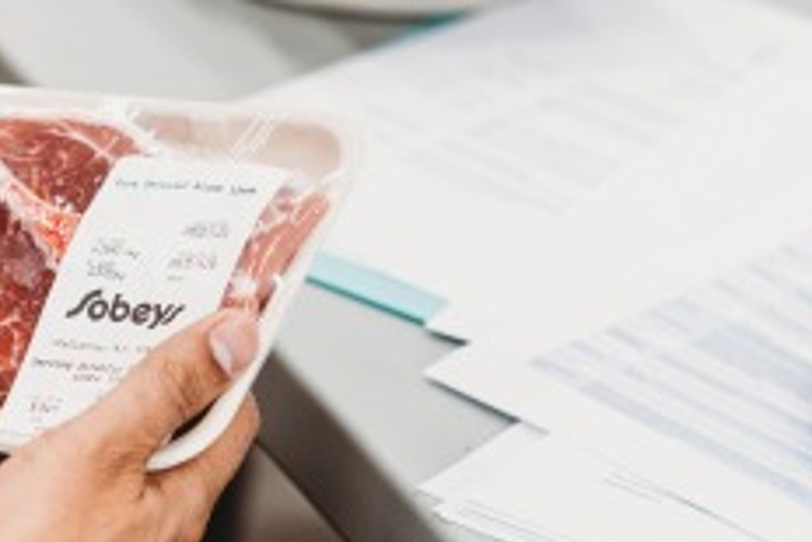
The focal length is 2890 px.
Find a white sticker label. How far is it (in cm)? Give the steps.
Position in the image: (134, 277)
Edge pixels: (5, 428), (232, 166)
Span in pixels = sqrt((232 - 5)^2 + (428 - 166)^2) = 347 px
Real span ≈ 10.8 cm
Distance = focal length * real span / span in pixels = 2890 * 10.8 / 347 = 89.9 cm
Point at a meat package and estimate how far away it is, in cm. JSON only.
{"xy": [19, 257], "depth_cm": 92.1}
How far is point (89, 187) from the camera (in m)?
0.93
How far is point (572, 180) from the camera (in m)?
0.98
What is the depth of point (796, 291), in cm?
92.4
